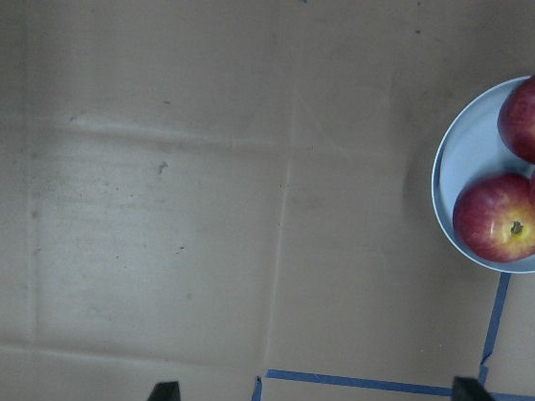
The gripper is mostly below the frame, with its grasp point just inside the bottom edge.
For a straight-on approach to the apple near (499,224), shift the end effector 168 mm to the right and 43 mm up.
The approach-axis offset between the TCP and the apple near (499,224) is 210 mm.
